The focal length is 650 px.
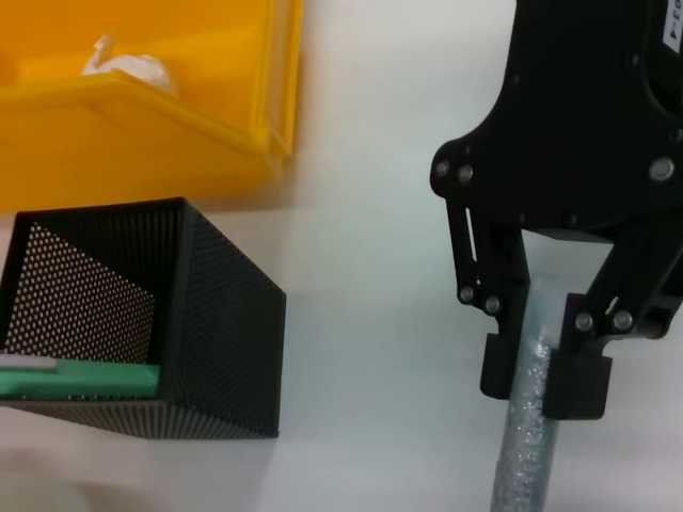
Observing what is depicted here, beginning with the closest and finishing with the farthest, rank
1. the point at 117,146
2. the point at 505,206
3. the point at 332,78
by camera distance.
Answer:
the point at 505,206 < the point at 117,146 < the point at 332,78

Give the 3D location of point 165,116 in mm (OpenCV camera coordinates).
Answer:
(-68, -57, 262)

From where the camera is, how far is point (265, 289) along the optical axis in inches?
11.49

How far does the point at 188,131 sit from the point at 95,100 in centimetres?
3.8

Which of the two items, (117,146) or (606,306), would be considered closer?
(606,306)

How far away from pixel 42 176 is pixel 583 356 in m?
0.266

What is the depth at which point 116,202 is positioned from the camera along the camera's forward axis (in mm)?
352

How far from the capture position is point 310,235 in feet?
1.087

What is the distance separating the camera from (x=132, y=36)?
1.295ft

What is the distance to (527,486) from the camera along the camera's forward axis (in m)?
0.187

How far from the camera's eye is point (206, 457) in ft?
0.995

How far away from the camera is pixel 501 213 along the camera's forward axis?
0.603 ft

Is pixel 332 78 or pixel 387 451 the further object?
pixel 332 78

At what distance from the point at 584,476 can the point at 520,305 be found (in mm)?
109

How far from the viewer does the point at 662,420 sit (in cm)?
25.9

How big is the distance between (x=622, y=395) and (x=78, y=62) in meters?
0.360

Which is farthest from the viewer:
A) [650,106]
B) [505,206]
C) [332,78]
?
[332,78]

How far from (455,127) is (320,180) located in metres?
0.074

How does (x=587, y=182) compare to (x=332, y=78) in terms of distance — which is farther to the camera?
(x=332, y=78)

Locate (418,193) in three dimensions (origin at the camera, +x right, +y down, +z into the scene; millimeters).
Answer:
(42, -33, 323)

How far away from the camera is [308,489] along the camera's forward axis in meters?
0.286

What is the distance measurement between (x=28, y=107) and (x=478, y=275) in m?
0.187

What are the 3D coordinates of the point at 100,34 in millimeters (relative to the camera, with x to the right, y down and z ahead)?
(-140, -135, 394)
